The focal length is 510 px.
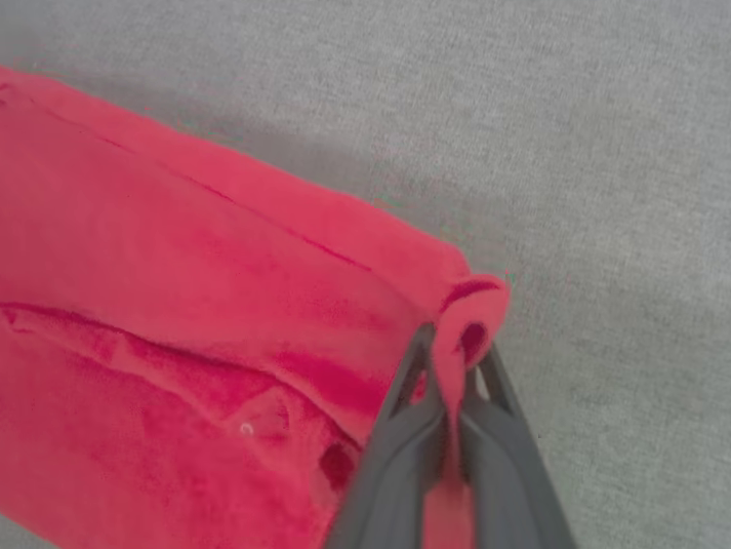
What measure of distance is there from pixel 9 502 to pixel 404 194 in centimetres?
20.4

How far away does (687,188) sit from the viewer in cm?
20.2

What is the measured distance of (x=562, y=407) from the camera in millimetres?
196

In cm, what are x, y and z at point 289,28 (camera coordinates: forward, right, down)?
(26.2, -3.9, -12.7)

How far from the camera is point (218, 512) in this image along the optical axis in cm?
19.9

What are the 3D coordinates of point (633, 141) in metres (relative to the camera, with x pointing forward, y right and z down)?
(0.211, 0.120, -0.060)

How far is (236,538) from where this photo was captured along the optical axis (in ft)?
0.64

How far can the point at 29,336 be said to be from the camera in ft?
0.76

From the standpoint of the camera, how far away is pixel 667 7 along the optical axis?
0.23 meters

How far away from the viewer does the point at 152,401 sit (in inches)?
8.46

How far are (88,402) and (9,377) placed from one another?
1.53 inches

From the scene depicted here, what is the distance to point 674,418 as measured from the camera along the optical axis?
18.6cm

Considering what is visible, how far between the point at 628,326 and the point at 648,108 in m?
0.10

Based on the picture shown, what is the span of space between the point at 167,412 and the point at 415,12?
8.46 inches

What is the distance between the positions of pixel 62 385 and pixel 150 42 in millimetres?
179

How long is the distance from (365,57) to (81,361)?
18.4cm

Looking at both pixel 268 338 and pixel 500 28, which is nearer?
pixel 268 338

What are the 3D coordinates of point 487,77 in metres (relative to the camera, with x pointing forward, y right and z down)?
(0.232, 0.058, -0.094)

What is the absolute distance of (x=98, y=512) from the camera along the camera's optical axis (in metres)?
0.21

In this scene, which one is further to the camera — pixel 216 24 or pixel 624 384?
pixel 216 24
